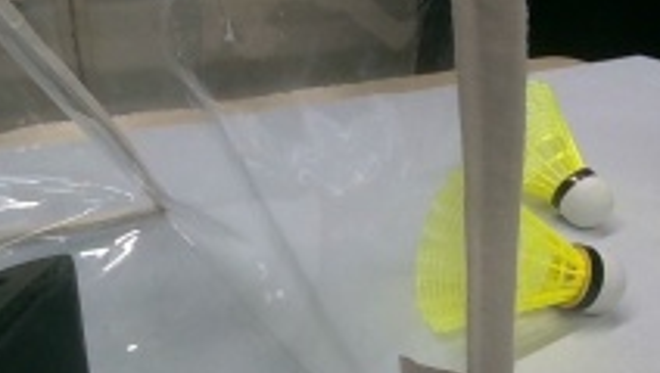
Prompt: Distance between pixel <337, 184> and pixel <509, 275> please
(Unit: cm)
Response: 25.4

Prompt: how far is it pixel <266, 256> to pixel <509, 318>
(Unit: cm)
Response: 18.6

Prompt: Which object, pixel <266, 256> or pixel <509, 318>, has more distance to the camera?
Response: pixel <266, 256>

